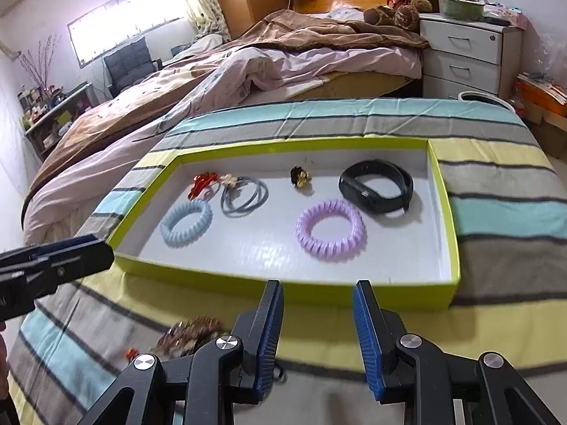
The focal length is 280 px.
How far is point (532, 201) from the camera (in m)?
0.20
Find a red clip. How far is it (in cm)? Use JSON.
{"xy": [203, 180], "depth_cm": 28.0}
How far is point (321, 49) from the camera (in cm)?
92.8
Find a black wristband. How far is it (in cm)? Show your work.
Location: (357, 192)
Edge pixels: (339, 186), (413, 186)
Apparent size = 413 - 339 = 74 px
True size: about 6.1 cm
Distance from the camera = focal length * true size / apparent size = 280 * 6.1 / 74 = 23.1 cm
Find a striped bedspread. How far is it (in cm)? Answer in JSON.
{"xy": [530, 300], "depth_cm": 14.1}
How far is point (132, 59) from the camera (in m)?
1.86
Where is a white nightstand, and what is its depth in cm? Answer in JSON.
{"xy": [470, 56], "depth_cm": 88.3}
